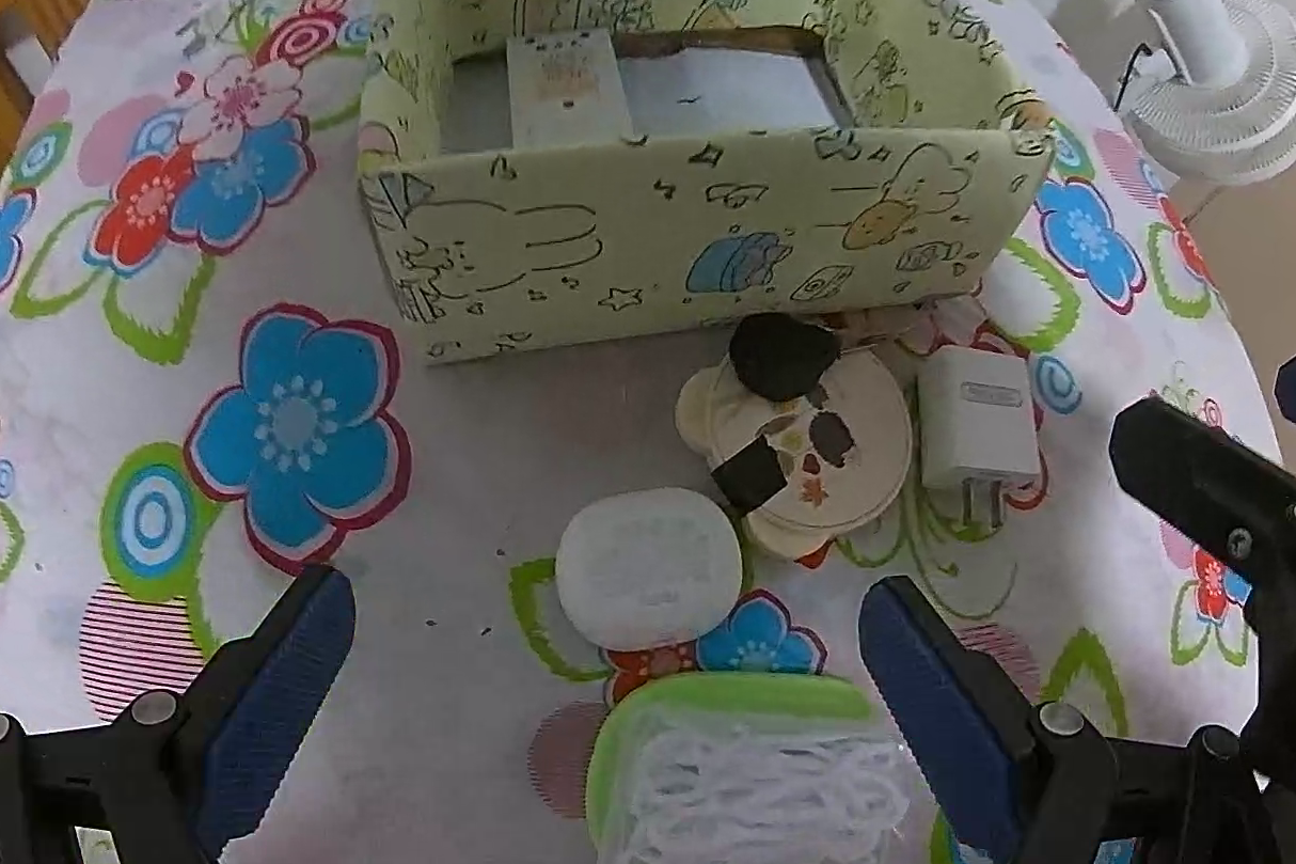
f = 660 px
in this photo, which way does the white charger have to slide to end up at the pale green patterned box at (704, 242): right or left?
(A) right
(B) left
(B)
In the image, to move the white oval case at (650, 568) to the pale green patterned box at (704, 242), is the direction down or up?
(A) up
(B) down
(A)
Pick the white charger as your reference: is the white oval case at (650, 568) to the left or to the right in the frame?
(A) left
(B) right
(A)
Is the white oval case at (650, 568) narrow enough to grasp if the fingers open to 1.3 inches?
(A) Yes
(B) No
(B)
in the photo, does the pale green patterned box at (704, 242) have to go down or up to get to the white charger?
(A) down
(B) up
(A)
